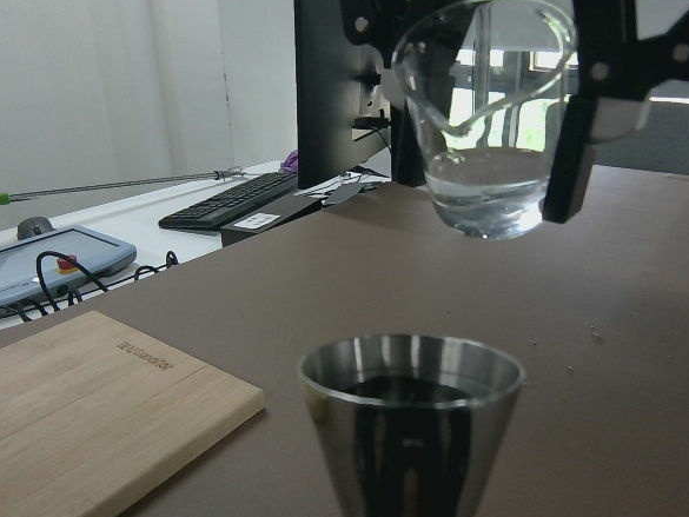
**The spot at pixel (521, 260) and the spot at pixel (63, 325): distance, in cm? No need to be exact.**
53 cm.

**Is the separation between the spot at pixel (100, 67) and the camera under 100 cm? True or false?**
False.

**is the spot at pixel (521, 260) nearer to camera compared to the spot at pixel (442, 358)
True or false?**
False.

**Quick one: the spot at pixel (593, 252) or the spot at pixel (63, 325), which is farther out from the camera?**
The spot at pixel (593, 252).

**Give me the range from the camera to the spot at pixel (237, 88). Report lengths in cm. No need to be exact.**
229 cm.

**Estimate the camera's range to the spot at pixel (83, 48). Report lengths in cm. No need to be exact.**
248 cm.

